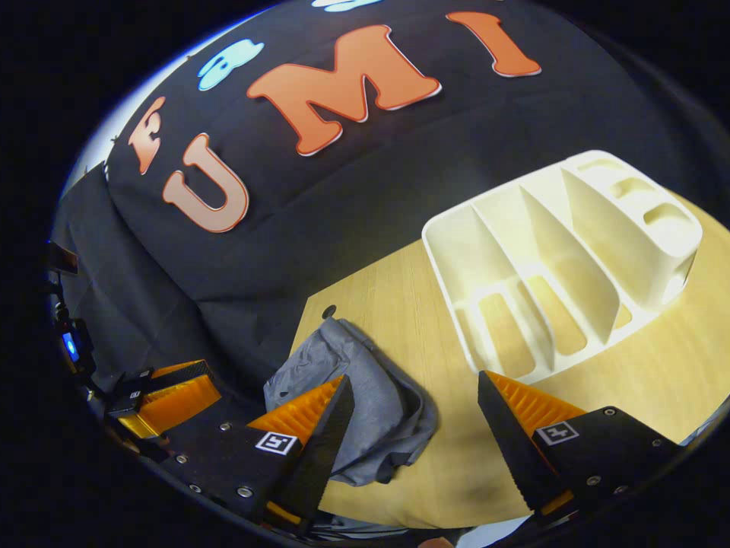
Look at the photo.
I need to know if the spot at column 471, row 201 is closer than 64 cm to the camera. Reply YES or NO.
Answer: YES
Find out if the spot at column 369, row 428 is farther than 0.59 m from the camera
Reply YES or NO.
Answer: NO
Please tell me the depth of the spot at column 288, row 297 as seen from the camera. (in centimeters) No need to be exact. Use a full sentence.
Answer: The spot at column 288, row 297 appears at a camera distance of 76 cm.
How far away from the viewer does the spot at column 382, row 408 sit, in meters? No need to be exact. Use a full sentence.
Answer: From where the picture was taken, the spot at column 382, row 408 is about 0.28 m away.
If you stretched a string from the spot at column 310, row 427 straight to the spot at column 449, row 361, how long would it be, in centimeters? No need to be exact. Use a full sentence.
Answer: The spot at column 449, row 361 lies at a distance from the spot at column 310, row 427 of about 30 cm.
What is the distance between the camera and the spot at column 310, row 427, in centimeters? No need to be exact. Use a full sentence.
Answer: The spot at column 310, row 427 is at a depth of 9 cm.
